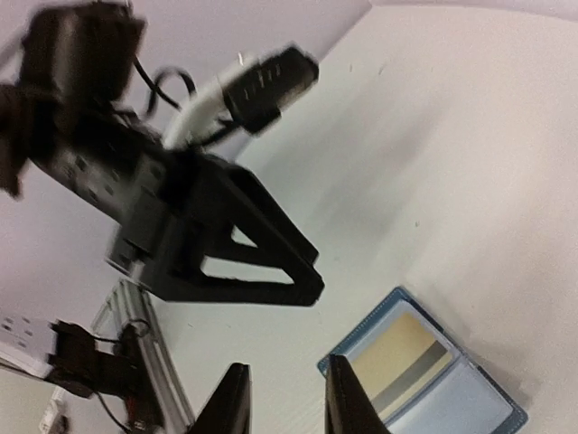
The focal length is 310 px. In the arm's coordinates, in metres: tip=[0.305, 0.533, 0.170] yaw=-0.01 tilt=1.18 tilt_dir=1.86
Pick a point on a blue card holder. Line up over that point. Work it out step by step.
Blue card holder: at (461, 401)
Where the gripper would land: (407, 386)
Error right in the picture: about 0.039 m
Error up in the picture: about -0.022 m
Picture right, in the arm's axes = (cos(yaw), sin(yaw)) = (cos(-0.01), sin(-0.01)) = (1.000, -0.010)
Picture up, in the arm's axes = (-sin(yaw), cos(yaw)) = (0.010, 1.000)
Move = error right * picture right + error up * picture up = 0.039 * (1.000, -0.010) + (-0.022) * (0.010, 1.000) = (0.039, -0.022) m
New position = tip + move = (0.305, 0.533) + (0.039, -0.022) = (0.344, 0.511) m
Length of the move = sqrt(0.039^2 + (-0.022)^2) = 0.045 m
Lined up before moving (within 0.02 m)? 0.045 >= 0.02, so no
